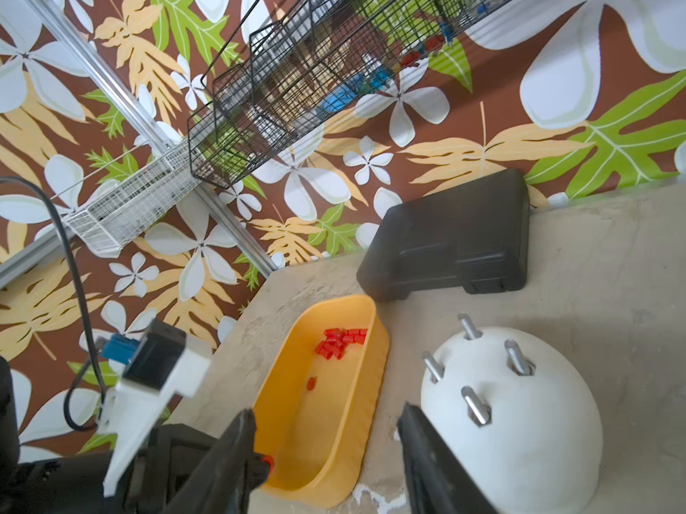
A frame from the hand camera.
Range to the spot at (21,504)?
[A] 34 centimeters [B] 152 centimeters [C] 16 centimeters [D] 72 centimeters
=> C
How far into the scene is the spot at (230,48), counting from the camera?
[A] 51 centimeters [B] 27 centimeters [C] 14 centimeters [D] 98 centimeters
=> A
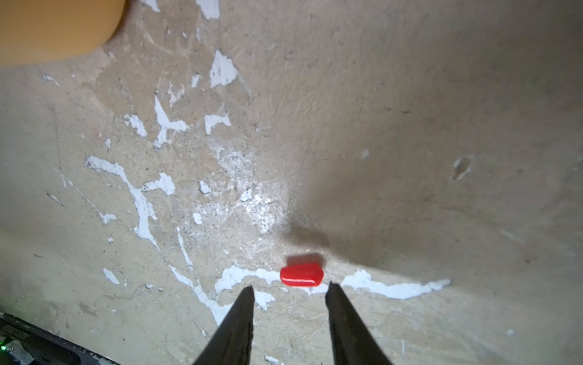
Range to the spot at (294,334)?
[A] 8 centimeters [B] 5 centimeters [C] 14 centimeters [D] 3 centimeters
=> C
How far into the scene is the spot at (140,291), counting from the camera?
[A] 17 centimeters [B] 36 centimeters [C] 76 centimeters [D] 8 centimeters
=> A
